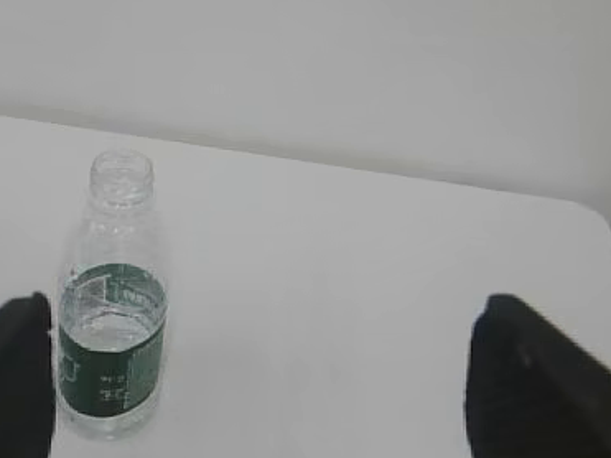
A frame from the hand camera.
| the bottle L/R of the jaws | left |
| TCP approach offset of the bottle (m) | 0.245 |
